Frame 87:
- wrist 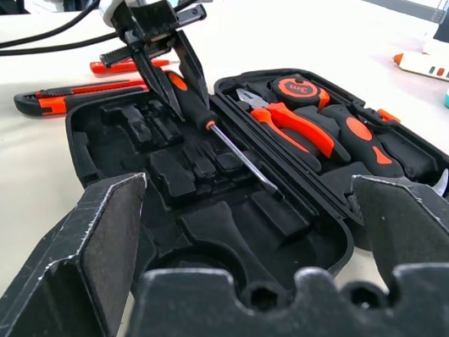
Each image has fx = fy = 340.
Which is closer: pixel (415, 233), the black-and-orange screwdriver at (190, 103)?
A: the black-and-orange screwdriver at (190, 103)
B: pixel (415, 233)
B

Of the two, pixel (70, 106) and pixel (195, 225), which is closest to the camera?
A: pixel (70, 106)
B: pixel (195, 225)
B

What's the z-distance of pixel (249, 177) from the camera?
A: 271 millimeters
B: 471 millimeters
A

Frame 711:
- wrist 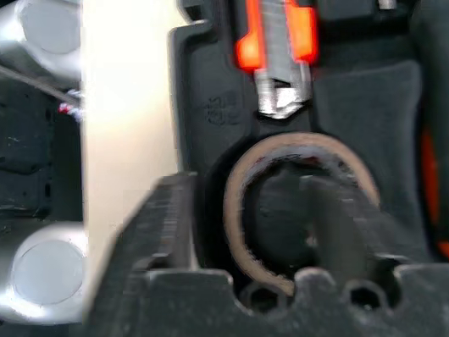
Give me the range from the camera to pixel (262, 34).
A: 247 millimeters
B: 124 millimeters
B

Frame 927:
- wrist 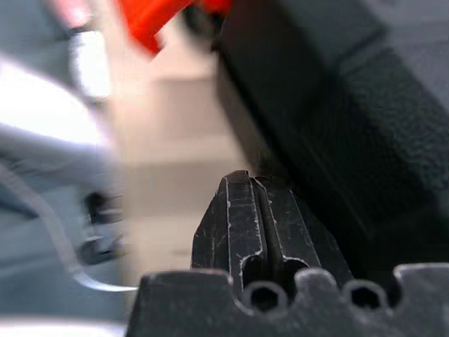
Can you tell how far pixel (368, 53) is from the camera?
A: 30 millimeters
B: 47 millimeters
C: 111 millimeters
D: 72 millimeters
D

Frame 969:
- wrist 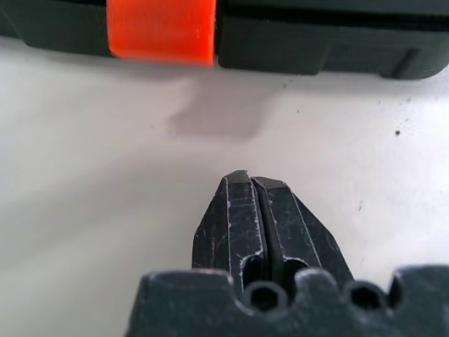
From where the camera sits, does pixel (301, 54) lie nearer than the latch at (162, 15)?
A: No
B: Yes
A

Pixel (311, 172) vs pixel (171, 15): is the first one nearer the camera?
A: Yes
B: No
B

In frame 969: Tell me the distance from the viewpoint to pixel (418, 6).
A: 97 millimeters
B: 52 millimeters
A

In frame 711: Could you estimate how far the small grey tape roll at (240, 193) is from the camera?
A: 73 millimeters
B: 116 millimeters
B

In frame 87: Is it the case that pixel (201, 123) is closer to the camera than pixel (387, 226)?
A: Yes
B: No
B

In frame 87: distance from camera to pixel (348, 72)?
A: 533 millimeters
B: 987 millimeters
A

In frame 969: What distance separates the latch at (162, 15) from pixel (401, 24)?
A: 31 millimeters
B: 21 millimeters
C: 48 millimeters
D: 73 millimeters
D

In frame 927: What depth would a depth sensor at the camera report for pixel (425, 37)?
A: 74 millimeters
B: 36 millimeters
A

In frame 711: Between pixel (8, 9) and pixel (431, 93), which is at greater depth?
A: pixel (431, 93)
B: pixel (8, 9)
B

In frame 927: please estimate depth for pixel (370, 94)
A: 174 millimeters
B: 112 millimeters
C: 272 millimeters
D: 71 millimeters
D

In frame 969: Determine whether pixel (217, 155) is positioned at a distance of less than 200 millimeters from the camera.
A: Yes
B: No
A

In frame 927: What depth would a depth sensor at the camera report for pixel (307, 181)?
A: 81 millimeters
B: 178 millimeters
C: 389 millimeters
A

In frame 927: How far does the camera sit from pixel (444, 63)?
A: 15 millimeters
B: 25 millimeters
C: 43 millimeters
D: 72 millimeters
D

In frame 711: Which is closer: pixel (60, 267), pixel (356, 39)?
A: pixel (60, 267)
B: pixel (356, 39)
B

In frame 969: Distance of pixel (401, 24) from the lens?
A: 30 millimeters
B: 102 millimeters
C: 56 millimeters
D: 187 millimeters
B

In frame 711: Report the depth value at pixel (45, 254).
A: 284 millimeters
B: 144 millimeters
A

